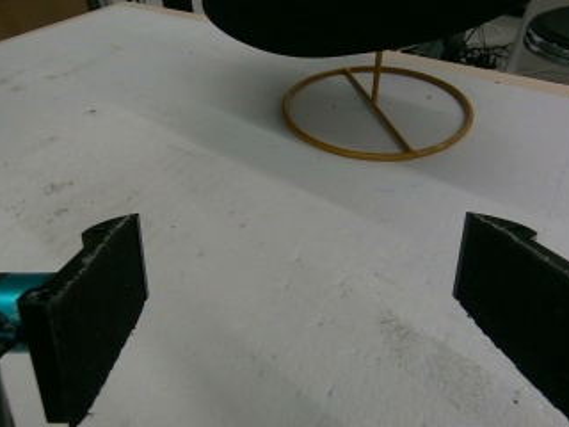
### Under 50 centimeters from the camera, the white mat seen at (176, 178)? Yes or no?
yes

### I want the one farther from the camera, the point at (390, 351) or the point at (543, 89).
the point at (543, 89)

### Which sits in front relative to the camera, the point at (9, 57) or the point at (429, 390)?
the point at (429, 390)

### Checking: how far is the white mat seen at (176, 178) from the point at (429, 390) in cm?
20.6 centimeters

### So which is further, the point at (395, 228) or the point at (352, 109)?
the point at (352, 109)

### Now find how far the point at (9, 57) is from the point at (320, 228). Give it in cm.
49.9 centimeters

### How far is the point at (390, 351) located from the point at (395, 228) in cm?
8.1 centimeters

